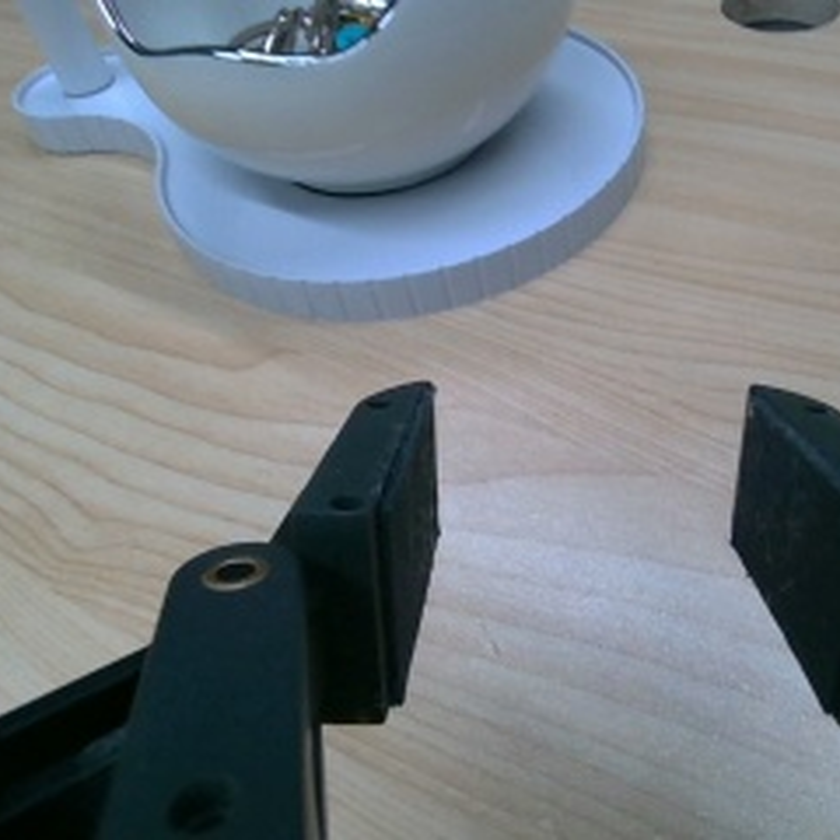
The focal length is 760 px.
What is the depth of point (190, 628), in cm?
6.2
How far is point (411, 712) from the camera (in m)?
0.152
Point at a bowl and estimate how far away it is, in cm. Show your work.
Position in the image: (344, 113)
Edge pixels: (148, 96), (530, 96)
Size in pixels = 530 − 148 = 382 px
True size ≈ 10.3 cm
Depth = focal length × true size / size in pixels = 760 × 10.3 / 382 = 20.5 cm
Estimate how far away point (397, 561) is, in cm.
8.0
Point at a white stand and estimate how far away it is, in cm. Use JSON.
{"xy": [397, 253], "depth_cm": 22.0}
